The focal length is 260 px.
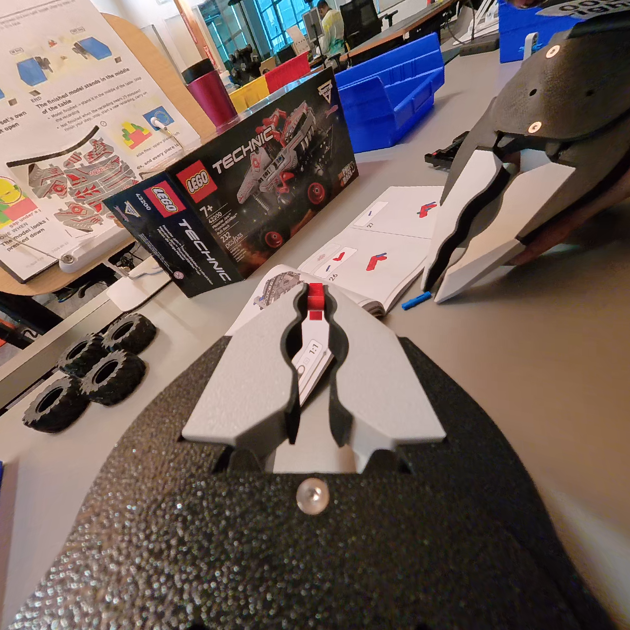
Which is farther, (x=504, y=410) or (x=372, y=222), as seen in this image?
(x=372, y=222)

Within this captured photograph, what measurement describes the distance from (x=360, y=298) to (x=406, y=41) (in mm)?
3628

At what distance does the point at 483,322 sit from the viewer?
0.595 feet

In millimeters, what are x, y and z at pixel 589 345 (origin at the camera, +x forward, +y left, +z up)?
(149, -154, -17)

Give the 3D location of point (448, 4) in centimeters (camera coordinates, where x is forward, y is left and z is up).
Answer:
(246.3, -124.3, 289.4)

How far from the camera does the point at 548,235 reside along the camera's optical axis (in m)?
0.17

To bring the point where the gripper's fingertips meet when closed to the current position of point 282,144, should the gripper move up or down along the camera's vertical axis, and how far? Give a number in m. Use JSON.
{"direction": "up", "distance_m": 0.192}

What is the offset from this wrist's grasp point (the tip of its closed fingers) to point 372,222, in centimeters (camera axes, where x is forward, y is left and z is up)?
(16.6, -7.0, 9.7)

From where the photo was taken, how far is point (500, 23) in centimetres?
53.1

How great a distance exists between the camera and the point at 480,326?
0.18 m

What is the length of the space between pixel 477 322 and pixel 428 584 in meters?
0.18

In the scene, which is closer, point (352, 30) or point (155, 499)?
point (155, 499)

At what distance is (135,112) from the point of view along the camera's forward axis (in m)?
0.35

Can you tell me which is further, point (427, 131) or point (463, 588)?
point (427, 131)

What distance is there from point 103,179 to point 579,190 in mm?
458

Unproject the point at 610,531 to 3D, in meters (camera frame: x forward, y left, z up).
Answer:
(0.103, -0.116, -0.085)

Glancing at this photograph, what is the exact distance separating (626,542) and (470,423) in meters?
0.10

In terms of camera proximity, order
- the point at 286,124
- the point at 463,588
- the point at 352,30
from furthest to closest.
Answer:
the point at 352,30 → the point at 286,124 → the point at 463,588

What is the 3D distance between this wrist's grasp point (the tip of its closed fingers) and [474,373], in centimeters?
11.0

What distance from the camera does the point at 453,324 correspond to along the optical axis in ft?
0.62

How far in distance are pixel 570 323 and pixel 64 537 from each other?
37.0cm

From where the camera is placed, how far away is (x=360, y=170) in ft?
1.46

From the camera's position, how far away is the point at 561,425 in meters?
0.13

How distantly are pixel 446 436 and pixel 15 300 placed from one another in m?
0.90

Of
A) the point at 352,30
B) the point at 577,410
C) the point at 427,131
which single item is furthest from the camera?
the point at 352,30

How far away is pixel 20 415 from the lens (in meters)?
0.32

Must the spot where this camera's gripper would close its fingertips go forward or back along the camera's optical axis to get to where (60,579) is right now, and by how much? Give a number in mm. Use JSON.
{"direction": "back", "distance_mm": 110}
